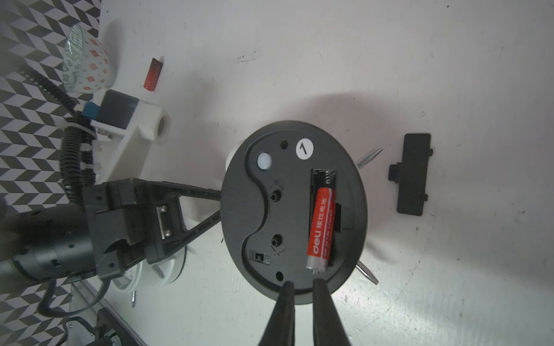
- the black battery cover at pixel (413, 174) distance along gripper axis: 0.068 metres
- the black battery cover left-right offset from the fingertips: 0.091 metres right
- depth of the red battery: 0.116 metres
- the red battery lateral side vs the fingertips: Right
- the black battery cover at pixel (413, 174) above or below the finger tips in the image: Above
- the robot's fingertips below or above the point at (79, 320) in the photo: Above
